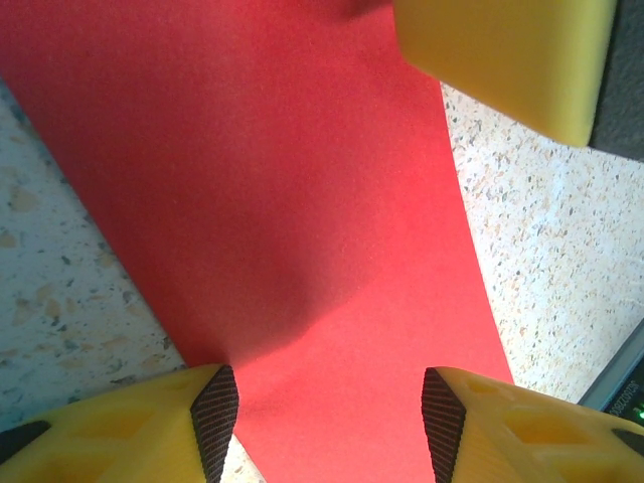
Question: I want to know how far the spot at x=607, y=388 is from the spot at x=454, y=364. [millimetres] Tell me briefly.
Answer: Straight line: 221 mm.

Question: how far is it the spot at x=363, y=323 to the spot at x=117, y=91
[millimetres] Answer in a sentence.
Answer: I'd say 86 mm.

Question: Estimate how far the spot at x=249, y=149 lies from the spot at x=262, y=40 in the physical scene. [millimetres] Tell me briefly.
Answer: Roughly 22 mm in a straight line.

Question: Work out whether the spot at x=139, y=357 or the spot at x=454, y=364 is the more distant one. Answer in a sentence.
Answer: The spot at x=454, y=364 is farther.

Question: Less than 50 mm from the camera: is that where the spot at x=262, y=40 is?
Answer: no

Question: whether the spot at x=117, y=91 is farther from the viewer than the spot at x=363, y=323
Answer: no

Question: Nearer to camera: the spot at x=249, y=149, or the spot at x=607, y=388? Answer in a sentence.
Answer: That would be the spot at x=249, y=149.

